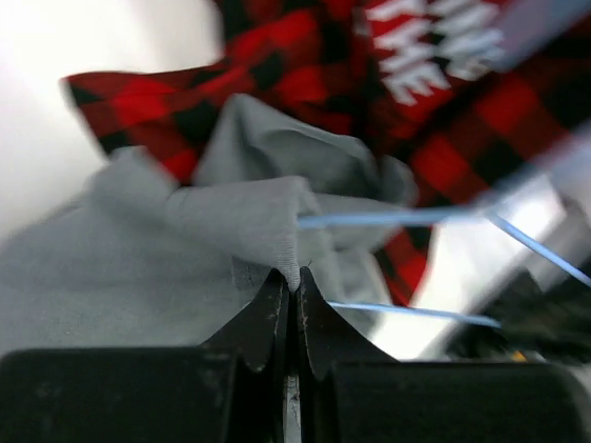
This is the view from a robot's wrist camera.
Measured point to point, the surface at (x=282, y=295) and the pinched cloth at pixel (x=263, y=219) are four centimetres apart.
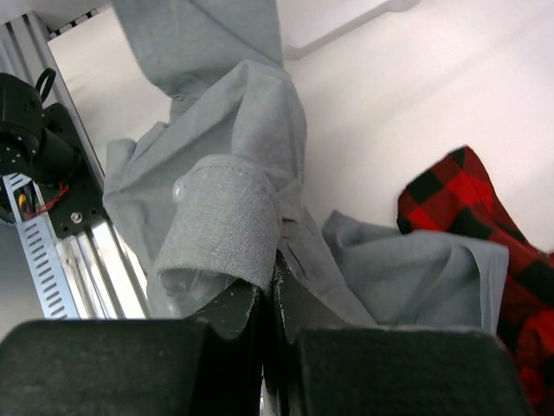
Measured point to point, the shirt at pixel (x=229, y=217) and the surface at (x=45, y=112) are fifty centimetres apart.
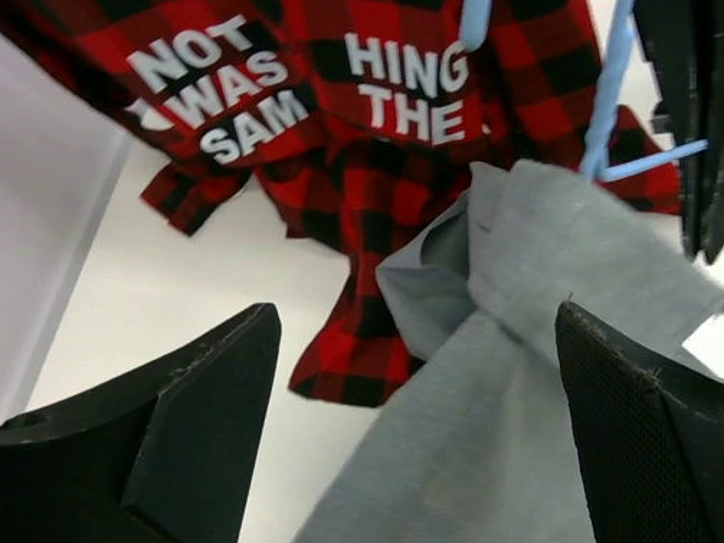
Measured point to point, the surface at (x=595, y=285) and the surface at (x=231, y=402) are twelve centimetres apart.
